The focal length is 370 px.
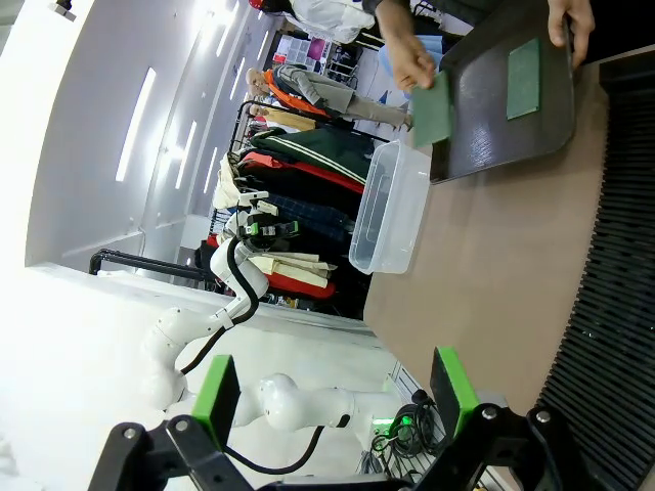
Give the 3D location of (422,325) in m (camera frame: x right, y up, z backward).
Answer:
(0.200, -0.137, -0.719)

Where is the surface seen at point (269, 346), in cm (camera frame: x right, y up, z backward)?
(-14.6, -24.9, -101.6)

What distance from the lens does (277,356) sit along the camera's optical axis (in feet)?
3.35

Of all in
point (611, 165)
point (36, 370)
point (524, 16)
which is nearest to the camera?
point (611, 165)

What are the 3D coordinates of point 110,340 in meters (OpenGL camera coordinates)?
(-0.624, -0.245, -0.962)

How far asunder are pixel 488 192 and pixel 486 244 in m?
0.09

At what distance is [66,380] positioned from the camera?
0.95 meters

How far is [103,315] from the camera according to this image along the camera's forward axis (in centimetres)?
95.8

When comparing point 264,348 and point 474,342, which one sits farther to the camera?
point 264,348

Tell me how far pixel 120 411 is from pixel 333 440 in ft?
2.19

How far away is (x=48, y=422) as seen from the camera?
94.7 centimetres

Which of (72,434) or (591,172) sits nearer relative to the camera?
(591,172)

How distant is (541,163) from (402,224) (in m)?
0.38

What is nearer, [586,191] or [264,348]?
[586,191]

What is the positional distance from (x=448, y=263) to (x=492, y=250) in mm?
134

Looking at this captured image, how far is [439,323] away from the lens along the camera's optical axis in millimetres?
653

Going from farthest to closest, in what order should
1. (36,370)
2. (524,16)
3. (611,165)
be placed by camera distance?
1. (36,370)
2. (524,16)
3. (611,165)

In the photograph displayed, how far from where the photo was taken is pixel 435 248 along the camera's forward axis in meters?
0.73

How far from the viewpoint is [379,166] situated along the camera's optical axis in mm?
946

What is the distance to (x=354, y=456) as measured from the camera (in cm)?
104.8

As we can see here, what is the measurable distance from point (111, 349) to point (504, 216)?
3.471 ft

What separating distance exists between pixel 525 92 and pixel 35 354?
145.4cm

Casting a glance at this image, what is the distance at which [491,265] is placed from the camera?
1.748ft
